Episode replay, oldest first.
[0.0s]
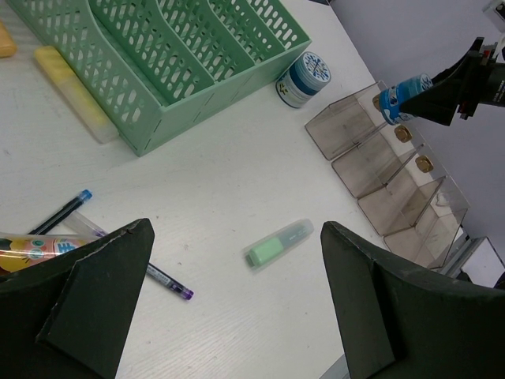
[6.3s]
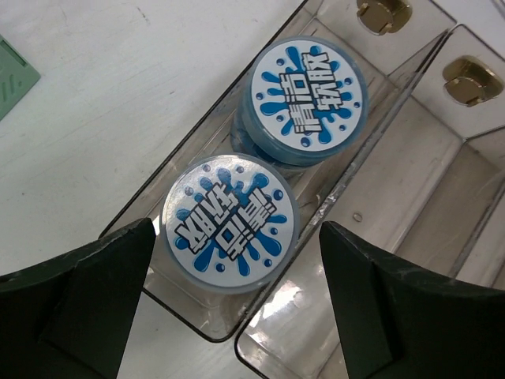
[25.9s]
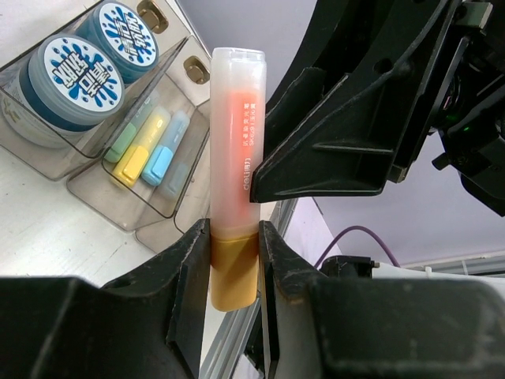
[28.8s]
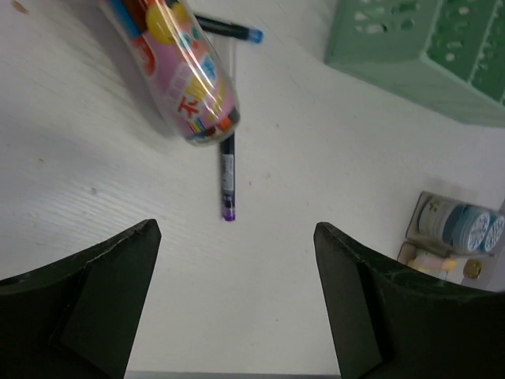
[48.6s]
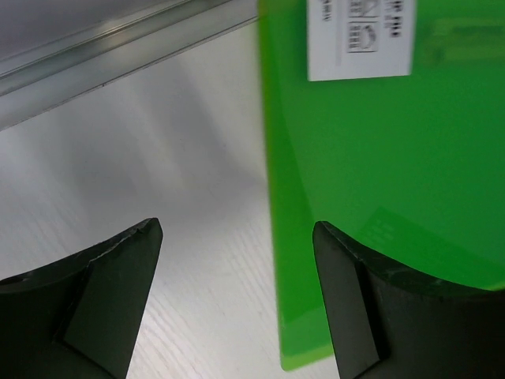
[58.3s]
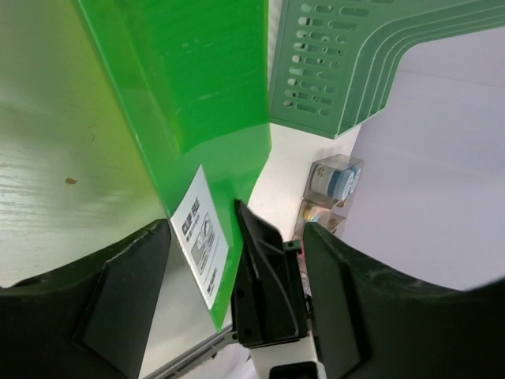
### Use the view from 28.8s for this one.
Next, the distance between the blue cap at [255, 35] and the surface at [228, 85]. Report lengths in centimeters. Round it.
6

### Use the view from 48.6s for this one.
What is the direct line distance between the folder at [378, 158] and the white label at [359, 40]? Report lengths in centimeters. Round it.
7

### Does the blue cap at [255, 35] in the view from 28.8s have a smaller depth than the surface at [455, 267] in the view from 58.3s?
Yes.

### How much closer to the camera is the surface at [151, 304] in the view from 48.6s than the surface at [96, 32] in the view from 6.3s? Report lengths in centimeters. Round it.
4

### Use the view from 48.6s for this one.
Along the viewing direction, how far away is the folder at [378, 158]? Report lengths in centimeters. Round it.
21

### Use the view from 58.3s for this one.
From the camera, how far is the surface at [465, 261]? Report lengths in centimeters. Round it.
86

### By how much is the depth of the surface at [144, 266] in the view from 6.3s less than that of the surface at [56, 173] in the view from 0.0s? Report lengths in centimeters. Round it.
16

